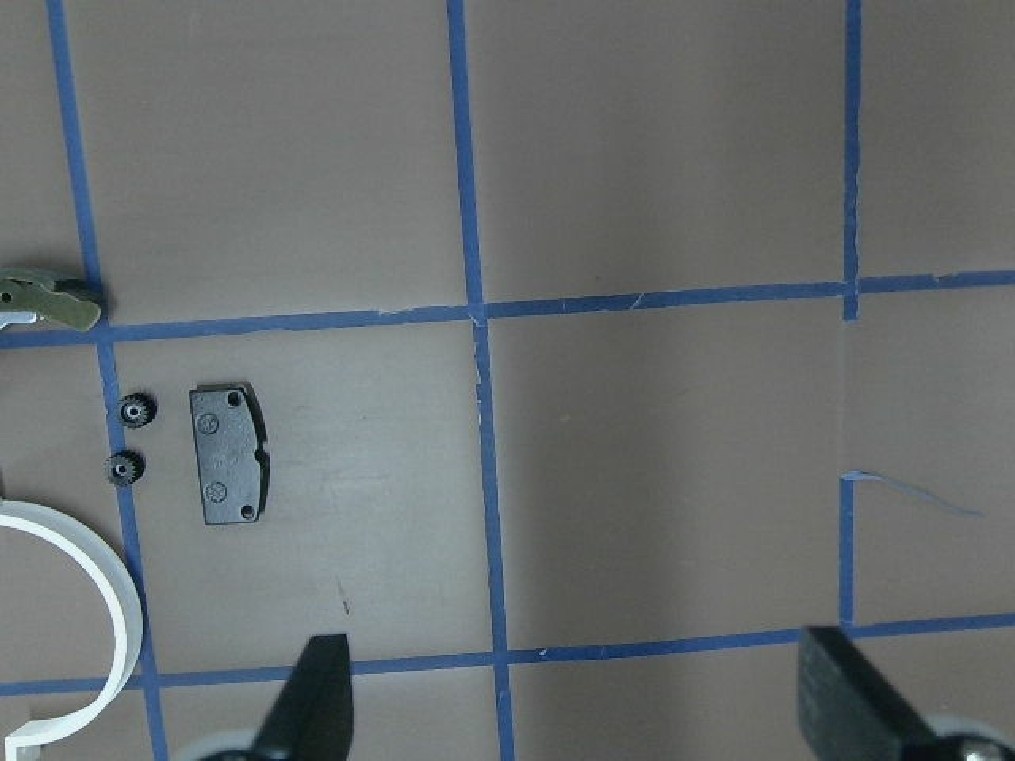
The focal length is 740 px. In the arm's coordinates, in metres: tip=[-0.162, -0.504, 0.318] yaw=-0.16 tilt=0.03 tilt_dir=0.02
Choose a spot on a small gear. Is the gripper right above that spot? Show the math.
Small gear: pixel (124, 466)
Where the gripper would land: (518, 417)
Gap right in the picture: about -0.255 m
Gap up in the picture: about -0.024 m
Picture right, in the arm's axes = (cos(yaw), sin(yaw)) = (cos(-0.16), sin(-0.16)) = (0.987, -0.159)
Picture up, in the arm's axes = (-sin(yaw), cos(yaw)) = (0.159, 0.987)
Move = gap right * picture right + gap up * picture up = -0.255 * (0.987, -0.159) + (-0.024) * (0.159, 0.987) = (-0.256, 0.017) m
Target = tip + move = (-0.162, -0.504) + (-0.256, 0.017) = (-0.418, -0.487) m
Distance to move = sqrt((-0.256)^2 + 0.017^2) = 0.257 m
Lined up (within 0.02 m)? 0.257 >= 0.02, so no
